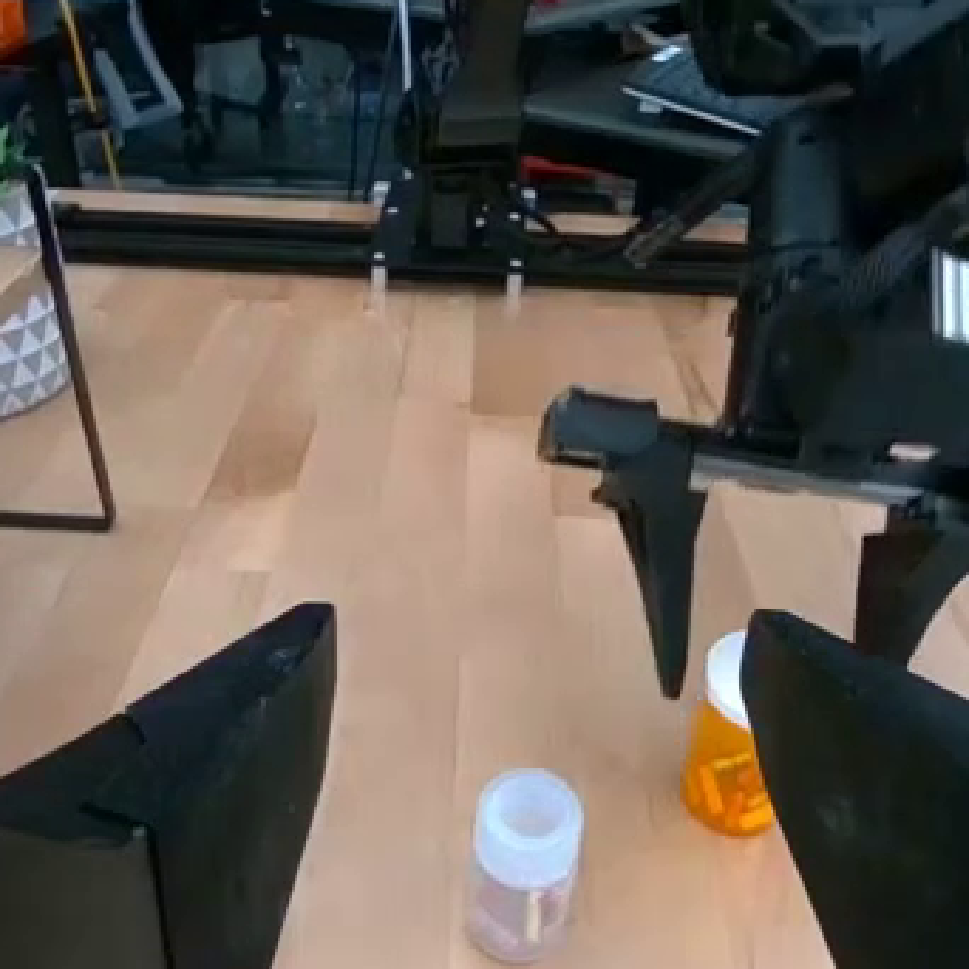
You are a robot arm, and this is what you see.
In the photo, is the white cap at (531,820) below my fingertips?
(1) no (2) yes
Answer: 2
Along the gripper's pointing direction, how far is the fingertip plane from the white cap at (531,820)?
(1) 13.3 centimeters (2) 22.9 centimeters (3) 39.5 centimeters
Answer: 1
